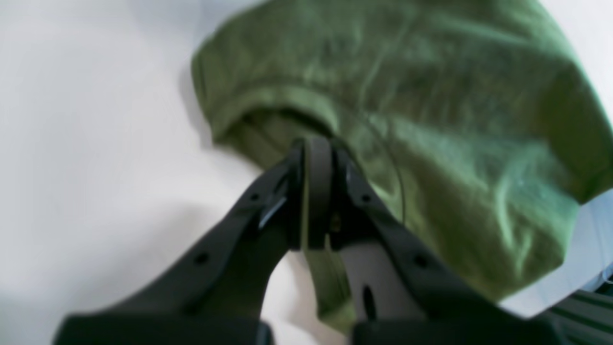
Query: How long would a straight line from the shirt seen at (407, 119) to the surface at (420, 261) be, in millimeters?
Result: 187
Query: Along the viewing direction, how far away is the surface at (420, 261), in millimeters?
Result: 64
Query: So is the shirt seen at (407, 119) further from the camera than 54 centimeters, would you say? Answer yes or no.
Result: No.
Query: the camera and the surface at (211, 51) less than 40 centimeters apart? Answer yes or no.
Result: Yes.
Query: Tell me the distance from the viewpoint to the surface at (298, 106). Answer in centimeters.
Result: 20.6
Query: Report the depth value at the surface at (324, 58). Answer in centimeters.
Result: 22.1
